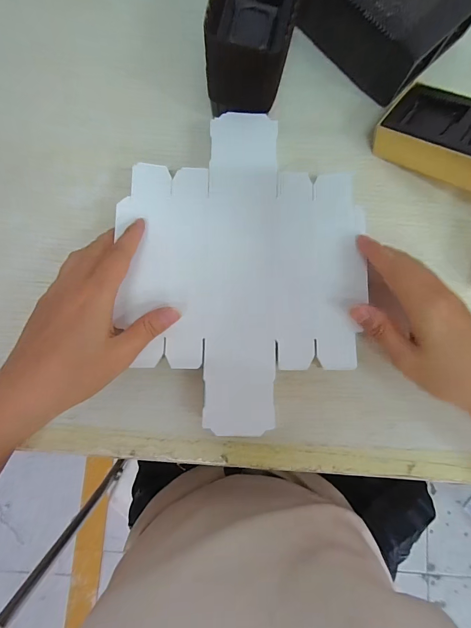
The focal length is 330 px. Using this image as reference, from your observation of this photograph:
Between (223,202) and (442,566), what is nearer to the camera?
(223,202)

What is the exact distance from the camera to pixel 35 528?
96.9 centimetres

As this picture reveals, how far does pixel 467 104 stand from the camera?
10.25 inches

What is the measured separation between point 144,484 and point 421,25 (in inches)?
22.06

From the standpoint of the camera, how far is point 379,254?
0.796 ft

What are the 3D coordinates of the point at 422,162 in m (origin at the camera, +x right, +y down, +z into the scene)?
(0.155, -0.126, 0.276)

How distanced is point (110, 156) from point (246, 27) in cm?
14.7

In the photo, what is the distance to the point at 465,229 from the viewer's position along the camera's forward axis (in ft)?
0.96

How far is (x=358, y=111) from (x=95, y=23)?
0.27 m

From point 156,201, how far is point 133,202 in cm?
1.8

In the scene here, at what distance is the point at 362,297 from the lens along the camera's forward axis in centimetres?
25.6

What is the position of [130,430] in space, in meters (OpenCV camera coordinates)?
(-0.085, 0.094, 0.268)

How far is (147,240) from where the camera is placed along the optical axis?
0.26 metres

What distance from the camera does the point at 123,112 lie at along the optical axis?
0.999ft

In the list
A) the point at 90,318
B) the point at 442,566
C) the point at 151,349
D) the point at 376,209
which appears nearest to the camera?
the point at 90,318

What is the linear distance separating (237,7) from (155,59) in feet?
0.34

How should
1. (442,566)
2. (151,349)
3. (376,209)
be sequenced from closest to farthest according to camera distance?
(151,349) → (376,209) → (442,566)

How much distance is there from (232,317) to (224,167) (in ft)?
0.40

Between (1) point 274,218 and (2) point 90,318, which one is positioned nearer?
(2) point 90,318

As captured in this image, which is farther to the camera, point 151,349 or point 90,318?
point 151,349

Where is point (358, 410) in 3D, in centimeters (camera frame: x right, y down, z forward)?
(10.0, 7.8, 27.1)

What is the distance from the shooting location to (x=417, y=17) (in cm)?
25.4

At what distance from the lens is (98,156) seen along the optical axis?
29.5 cm
